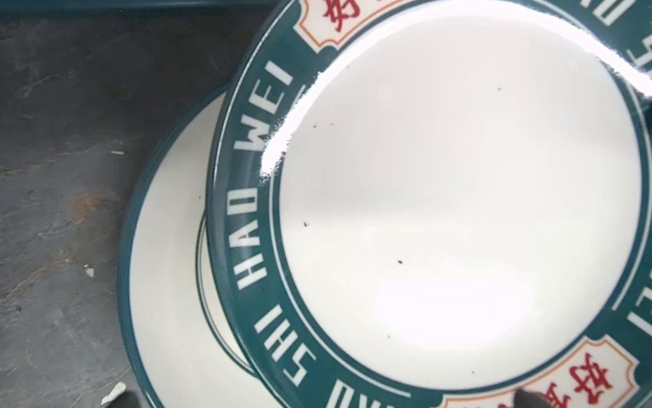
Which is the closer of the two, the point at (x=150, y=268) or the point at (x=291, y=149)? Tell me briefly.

The point at (x=291, y=149) is closest.

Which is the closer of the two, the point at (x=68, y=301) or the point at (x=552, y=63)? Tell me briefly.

The point at (x=552, y=63) is closest.

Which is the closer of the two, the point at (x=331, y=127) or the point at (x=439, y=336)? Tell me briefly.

The point at (x=331, y=127) is closest.

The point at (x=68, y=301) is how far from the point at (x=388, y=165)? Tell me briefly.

Just about 156 mm.

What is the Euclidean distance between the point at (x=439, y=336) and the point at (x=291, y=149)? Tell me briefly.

It comes to 97 mm.

